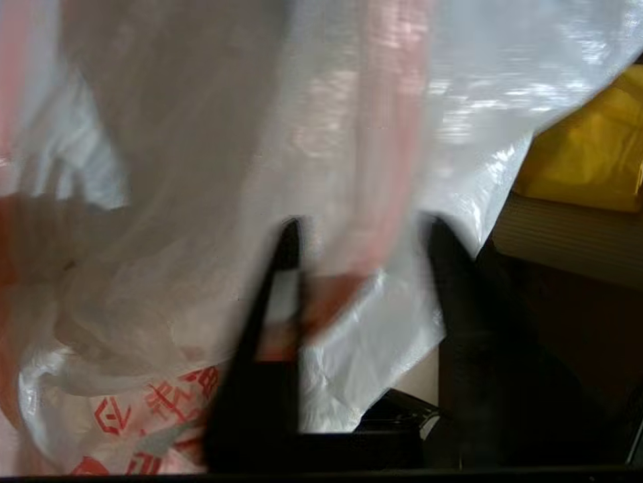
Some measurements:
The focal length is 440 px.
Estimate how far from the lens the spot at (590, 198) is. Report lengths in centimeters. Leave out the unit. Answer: 71.6
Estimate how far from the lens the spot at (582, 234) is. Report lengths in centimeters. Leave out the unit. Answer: 74.3
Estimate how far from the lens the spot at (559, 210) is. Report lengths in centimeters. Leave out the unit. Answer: 77.6
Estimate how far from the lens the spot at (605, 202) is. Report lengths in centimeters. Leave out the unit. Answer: 70.2
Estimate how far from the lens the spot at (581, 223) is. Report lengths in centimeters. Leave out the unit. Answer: 74.6
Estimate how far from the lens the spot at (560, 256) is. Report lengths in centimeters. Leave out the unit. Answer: 76.8
